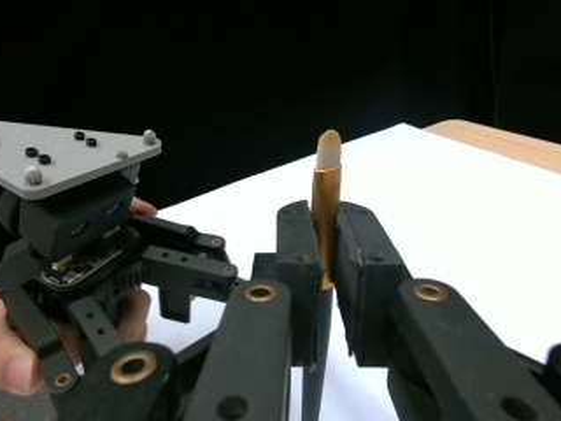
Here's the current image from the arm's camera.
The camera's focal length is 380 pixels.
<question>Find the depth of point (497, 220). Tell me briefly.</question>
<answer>Looks like 34.8 cm.</answer>
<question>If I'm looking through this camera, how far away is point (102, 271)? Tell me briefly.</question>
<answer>Looks like 18.3 cm.</answer>
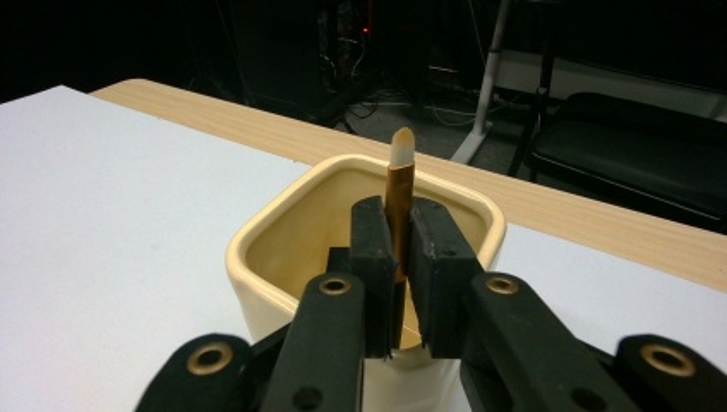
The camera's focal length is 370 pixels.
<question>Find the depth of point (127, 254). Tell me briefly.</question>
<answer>Looks like 27.3 cm.</answer>
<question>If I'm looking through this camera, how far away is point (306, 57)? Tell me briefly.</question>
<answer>Looks like 151.5 cm.</answer>
